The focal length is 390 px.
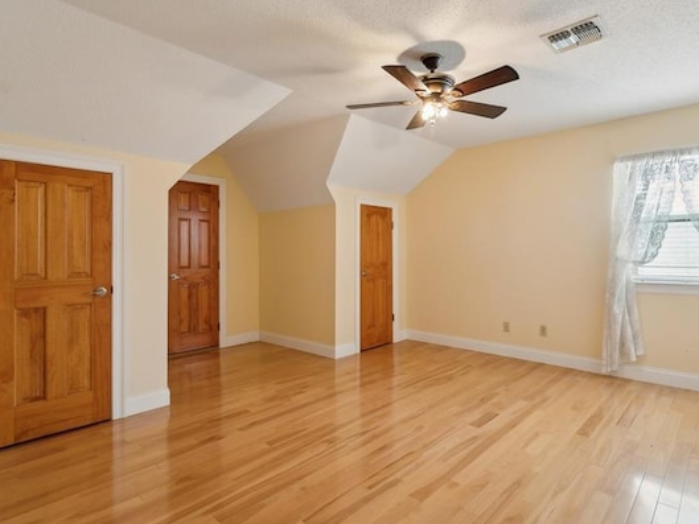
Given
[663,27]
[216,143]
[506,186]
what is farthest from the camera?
[506,186]

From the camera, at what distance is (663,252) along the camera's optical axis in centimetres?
362

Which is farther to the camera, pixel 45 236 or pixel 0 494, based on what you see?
pixel 45 236

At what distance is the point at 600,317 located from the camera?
3.97 m

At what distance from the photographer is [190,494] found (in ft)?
7.04

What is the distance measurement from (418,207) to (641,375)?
3.29 metres

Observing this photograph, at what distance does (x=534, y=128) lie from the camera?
13.6 feet

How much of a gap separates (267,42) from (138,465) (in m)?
2.73

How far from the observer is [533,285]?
4.48m

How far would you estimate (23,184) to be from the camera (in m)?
2.77

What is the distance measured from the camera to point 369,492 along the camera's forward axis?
2.10m

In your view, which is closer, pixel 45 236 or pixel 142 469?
pixel 142 469

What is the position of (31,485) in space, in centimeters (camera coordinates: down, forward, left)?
(123, 230, 175)

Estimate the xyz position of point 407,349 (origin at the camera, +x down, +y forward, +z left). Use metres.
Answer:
(1.16, 5.18, -0.79)

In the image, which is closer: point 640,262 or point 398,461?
point 398,461

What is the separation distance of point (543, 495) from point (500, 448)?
0.50 meters

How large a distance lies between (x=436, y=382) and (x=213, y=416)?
2045 millimetres

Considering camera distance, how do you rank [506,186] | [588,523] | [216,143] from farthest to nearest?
[506,186]
[216,143]
[588,523]

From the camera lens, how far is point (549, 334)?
4.35 m

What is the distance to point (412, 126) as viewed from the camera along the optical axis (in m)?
3.10

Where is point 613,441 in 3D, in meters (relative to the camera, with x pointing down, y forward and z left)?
(1.22, 2.57, -1.80)

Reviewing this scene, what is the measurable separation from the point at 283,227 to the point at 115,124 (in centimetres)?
271

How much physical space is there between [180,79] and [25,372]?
2.28m
